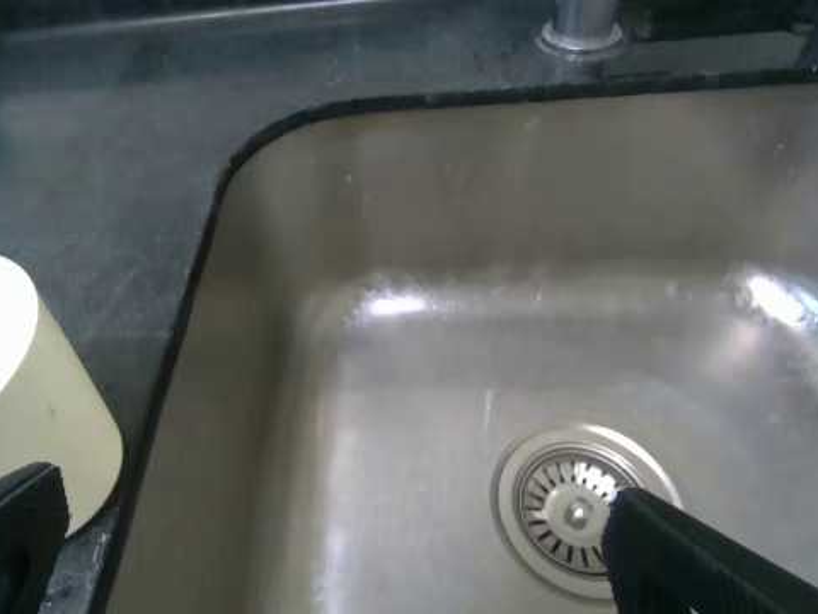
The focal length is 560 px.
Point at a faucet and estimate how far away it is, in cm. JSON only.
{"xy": [581, 33], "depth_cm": 36.1}
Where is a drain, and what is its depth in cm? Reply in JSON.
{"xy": [566, 469], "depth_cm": 38.6}
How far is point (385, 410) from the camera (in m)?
0.425
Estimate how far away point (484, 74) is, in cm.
35.9
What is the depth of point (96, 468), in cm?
19.1
